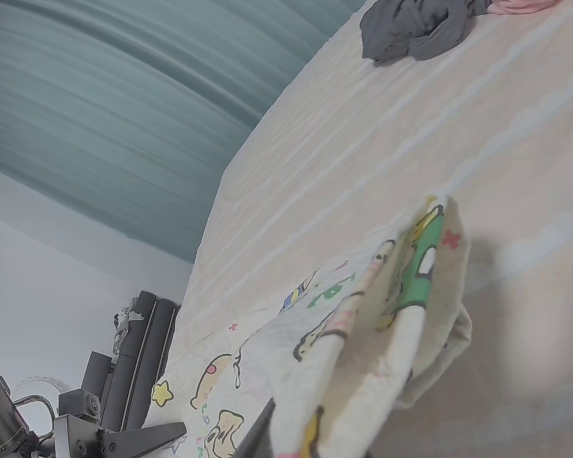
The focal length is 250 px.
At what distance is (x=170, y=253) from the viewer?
233.6cm

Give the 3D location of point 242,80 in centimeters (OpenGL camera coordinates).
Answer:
(-25.3, 86.2, -134.7)

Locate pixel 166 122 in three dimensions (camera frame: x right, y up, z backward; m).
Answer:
(-0.779, 0.713, -1.509)

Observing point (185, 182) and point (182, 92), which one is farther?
point (185, 182)

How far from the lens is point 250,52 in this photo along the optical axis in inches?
48.66

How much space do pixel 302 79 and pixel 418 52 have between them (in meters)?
0.70

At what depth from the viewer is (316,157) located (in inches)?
15.17

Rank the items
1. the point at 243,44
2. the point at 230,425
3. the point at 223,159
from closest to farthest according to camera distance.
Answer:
the point at 230,425, the point at 243,44, the point at 223,159

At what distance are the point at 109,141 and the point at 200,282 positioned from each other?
158.5 cm

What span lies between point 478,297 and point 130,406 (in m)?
2.15

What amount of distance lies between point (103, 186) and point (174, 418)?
2225 millimetres

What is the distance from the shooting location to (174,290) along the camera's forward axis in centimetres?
214.9

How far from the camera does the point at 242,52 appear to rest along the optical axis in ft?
4.06

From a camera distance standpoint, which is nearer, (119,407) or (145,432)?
(145,432)

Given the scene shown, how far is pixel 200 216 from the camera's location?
206.3 centimetres

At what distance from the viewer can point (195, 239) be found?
2245 millimetres

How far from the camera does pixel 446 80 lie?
0.21 m

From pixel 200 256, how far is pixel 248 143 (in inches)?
23.41

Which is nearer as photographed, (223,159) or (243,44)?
(243,44)

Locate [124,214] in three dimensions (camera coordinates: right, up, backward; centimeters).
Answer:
(-143.6, 16.0, -200.0)

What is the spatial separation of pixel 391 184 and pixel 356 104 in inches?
8.35

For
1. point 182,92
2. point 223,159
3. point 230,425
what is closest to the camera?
point 230,425

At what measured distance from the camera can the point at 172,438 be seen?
14.0 cm
